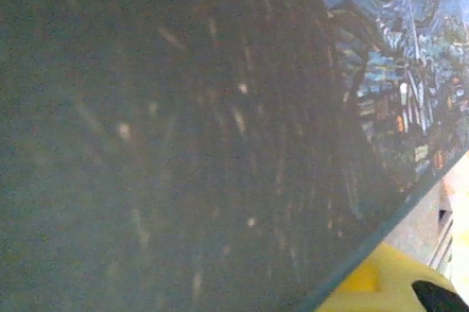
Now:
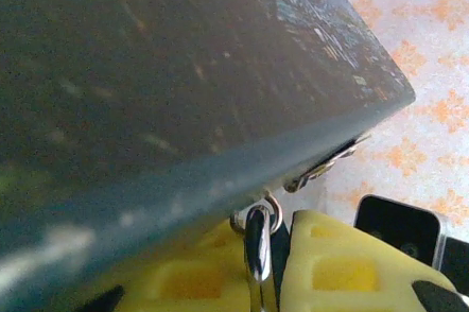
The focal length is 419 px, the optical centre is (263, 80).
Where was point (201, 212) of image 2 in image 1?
moved
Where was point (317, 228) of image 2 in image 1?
moved
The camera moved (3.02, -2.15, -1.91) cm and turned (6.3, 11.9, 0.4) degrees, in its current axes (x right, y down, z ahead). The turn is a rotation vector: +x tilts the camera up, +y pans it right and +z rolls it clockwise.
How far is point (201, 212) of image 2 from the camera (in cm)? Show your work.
In image 1: it moved, so can't triangulate
Depth by eye: about 5.7 cm
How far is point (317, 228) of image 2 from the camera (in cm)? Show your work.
In image 1: it moved, so can't triangulate
Depth by eye: about 8.1 cm
